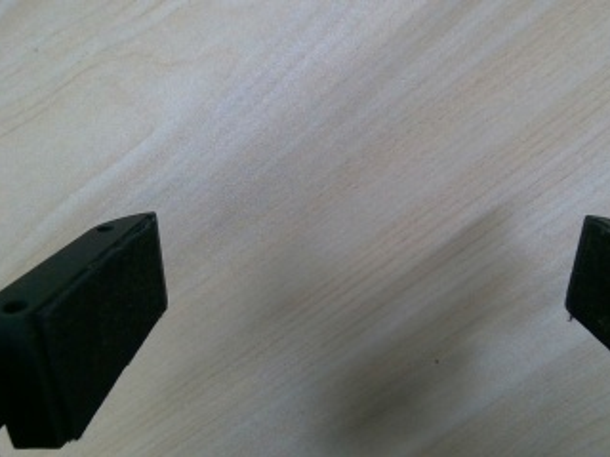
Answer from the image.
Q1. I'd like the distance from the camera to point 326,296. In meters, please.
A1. Approx. 0.124 meters.

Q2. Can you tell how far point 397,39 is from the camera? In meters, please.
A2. Approx. 0.119 meters.

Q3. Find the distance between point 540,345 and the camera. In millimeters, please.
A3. Approx. 113 millimeters.

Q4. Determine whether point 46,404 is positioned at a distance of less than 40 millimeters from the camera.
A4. No.

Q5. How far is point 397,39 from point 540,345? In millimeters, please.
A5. Approx. 98 millimeters.

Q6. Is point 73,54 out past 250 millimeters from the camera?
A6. No.

